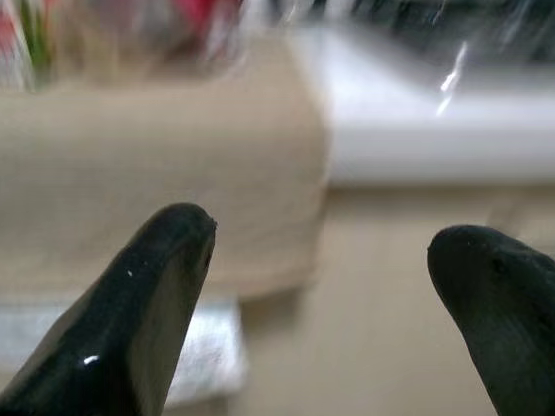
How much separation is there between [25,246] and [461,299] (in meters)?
0.219

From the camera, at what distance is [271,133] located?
197 millimetres

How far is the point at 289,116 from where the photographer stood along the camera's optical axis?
0.195 meters

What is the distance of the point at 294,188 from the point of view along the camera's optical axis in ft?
0.687

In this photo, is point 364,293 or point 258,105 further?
point 364,293

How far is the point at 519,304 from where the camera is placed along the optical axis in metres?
0.068

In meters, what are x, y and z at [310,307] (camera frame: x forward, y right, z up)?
(0.299, 0.024, -0.074)

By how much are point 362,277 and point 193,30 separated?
0.195 metres

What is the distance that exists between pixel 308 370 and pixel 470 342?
282mm

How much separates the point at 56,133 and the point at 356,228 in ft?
0.576

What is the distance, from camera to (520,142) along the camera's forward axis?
222mm

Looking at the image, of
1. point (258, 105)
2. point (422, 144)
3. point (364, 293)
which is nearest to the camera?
point (258, 105)

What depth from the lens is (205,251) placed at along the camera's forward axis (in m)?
0.099

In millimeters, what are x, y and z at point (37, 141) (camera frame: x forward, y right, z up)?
(193, -114, 32)

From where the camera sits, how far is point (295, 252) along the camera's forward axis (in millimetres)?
227

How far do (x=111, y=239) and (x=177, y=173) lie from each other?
0.177 ft

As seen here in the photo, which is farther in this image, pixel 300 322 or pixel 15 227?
pixel 300 322

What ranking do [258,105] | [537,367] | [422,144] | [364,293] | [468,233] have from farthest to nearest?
[364,293] > [422,144] > [258,105] > [468,233] > [537,367]

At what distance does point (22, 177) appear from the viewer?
0.200 meters

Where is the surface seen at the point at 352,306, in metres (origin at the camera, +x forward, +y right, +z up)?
(0.301, 0.056, -0.074)

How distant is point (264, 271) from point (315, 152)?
7.6 cm

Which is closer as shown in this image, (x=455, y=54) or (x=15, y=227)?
(x=15, y=227)

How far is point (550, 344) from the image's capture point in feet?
0.203
